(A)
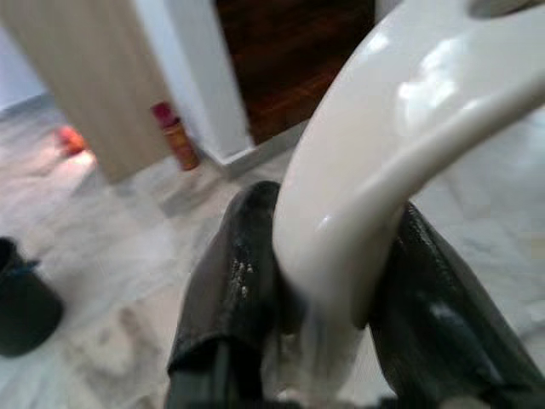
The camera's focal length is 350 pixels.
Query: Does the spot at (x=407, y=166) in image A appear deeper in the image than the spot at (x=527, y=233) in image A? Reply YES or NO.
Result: NO
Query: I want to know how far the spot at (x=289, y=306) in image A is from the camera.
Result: 65 millimeters
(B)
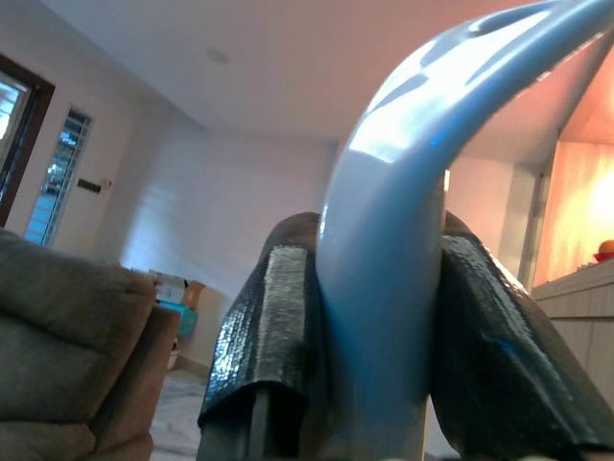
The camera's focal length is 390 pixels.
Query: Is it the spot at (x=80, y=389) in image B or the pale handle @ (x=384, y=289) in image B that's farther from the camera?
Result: the spot at (x=80, y=389) in image B
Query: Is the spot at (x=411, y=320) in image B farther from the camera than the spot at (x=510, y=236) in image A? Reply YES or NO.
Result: NO
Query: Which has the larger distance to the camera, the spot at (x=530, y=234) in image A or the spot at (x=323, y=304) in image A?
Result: the spot at (x=530, y=234) in image A
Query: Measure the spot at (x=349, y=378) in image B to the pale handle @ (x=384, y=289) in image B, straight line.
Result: 18 millimeters
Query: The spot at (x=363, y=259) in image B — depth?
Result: 60 millimeters
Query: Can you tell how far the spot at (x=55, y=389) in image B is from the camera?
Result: 888 millimeters
